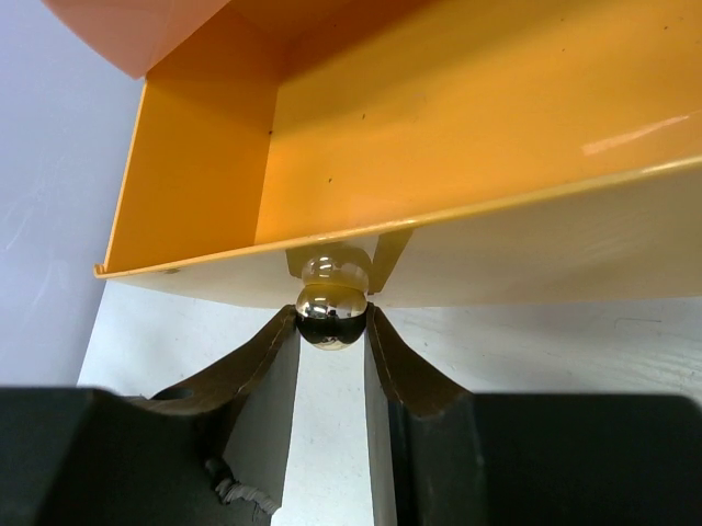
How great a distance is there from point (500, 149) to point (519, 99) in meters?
0.018

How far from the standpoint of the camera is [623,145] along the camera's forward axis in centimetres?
12.3

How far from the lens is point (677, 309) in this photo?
184mm

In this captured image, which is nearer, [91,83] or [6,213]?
[6,213]

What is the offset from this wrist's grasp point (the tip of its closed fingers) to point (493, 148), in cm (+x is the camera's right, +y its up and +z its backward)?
(5.7, 6.0, -0.2)

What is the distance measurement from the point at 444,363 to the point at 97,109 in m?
0.714

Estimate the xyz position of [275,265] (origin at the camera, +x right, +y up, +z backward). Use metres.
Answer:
(-0.024, 0.001, -0.136)

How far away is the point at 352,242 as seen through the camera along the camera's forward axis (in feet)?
0.352

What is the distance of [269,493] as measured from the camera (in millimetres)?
88

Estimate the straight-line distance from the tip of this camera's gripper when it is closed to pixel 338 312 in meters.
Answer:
0.022

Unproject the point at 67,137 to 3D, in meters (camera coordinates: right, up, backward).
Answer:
(-0.448, 0.209, -0.670)

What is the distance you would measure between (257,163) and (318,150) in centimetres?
4.5

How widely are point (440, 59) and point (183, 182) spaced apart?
13.3cm

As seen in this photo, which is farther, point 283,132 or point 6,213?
point 6,213

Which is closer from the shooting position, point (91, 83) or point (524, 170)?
point (524, 170)

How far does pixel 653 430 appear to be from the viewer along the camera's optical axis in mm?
32

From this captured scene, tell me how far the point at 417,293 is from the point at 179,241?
12.3 cm

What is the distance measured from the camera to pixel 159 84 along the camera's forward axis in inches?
8.14

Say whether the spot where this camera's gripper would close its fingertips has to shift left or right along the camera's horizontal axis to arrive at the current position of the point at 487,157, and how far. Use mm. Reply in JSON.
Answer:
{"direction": "right", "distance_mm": 55}

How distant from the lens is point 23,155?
0.637 meters

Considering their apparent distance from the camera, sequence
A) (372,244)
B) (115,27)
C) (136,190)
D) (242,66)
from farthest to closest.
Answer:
(242,66)
(136,190)
(115,27)
(372,244)

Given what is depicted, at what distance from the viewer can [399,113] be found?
18.6 cm

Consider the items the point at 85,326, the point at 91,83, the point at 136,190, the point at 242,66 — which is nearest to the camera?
the point at 136,190

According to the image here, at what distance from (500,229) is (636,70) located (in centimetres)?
8.3

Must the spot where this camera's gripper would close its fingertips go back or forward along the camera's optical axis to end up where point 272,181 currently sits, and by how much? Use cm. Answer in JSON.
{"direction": "forward", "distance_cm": 9.3}

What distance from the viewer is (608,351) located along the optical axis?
199 mm

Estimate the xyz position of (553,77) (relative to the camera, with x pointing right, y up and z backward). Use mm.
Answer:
(67, 64, -142)
